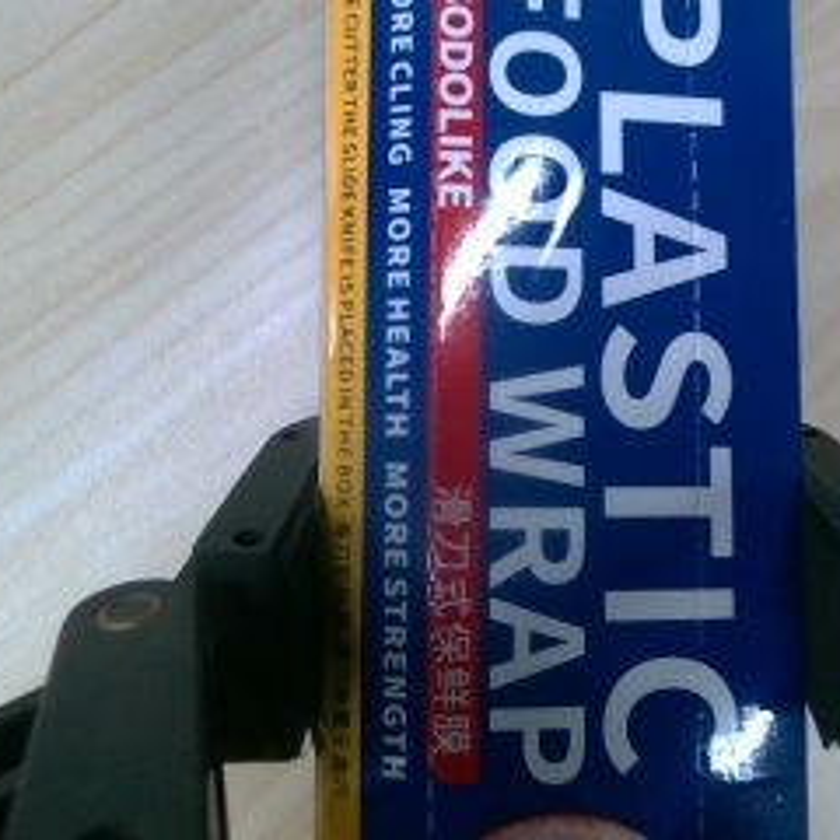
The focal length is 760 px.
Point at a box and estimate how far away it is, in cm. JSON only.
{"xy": [561, 400], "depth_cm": 8.9}
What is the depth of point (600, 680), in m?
0.086
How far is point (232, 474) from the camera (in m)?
0.130
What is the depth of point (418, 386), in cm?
8.9
